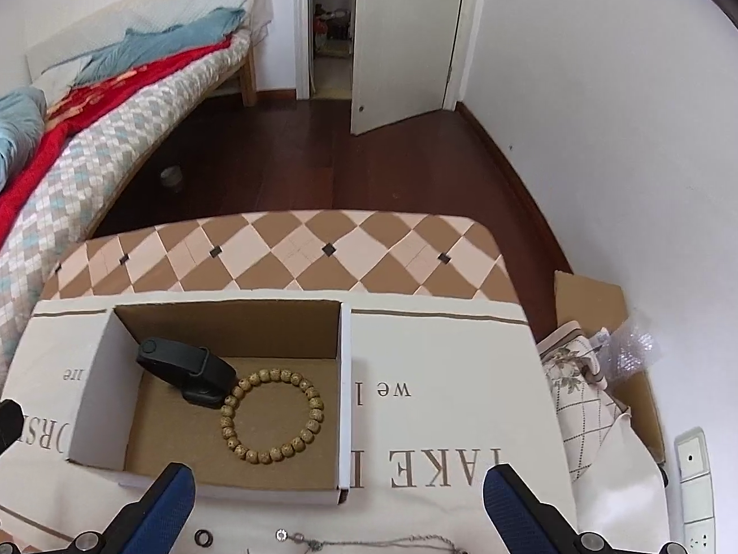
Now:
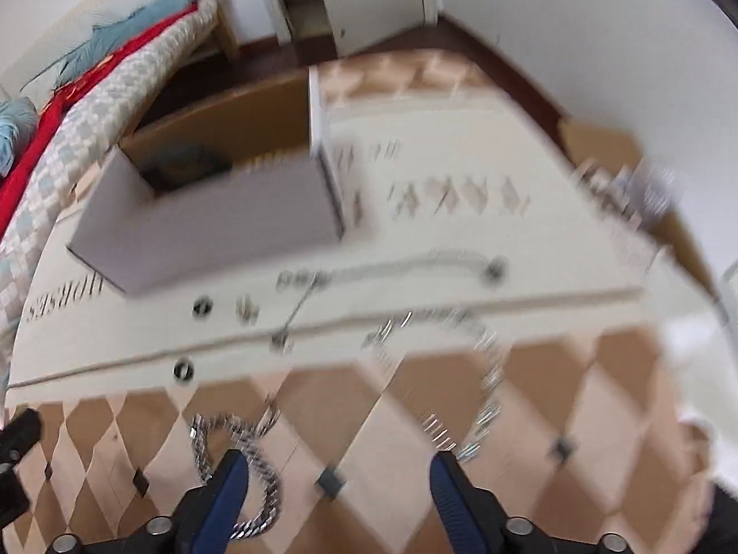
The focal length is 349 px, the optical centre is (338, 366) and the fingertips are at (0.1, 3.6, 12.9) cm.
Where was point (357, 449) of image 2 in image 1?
out of view
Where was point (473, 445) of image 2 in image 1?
out of view
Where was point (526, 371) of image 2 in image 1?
out of view
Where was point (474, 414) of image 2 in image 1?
out of view
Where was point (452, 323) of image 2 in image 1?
out of view
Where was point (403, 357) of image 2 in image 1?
out of view
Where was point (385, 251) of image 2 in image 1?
[374, 527]
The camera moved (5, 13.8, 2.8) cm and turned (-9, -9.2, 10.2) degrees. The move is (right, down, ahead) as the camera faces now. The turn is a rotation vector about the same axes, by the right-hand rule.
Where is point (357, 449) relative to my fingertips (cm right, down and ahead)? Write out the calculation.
Same point in image 1: out of view, so can't triangulate
Depth ≈ 17.1 cm
Right of the camera = (x − centre x) × depth / focal length = (357 − 338) × 17.1 / 349 = 0.9 cm
Down from the camera = (y − centre y) × depth / focal length = (449 − 366) × 17.1 / 349 = 4.1 cm
From the fingertips = (right, down, depth) − fingertips = (0.9, 4.1, 17.1) − (0.1, 3.6, 12.9) = (0.8, 0.5, 4.2) cm
Would the fingertips close on that exact spot? no
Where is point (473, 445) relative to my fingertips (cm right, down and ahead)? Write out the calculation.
Same point in image 1: out of view, so can't triangulate
Depth ≈ 16.1 cm
Right of the camera ≈ 6.7 cm
Down from the camera ≈ 3.9 cm
From the fingertips = (right, down, depth) − fingertips = (6.7, 3.9, 16.1) − (0.1, 3.6, 12.9) = (6.6, 0.3, 3.2) cm
Would the fingertips close on that exact spot? no
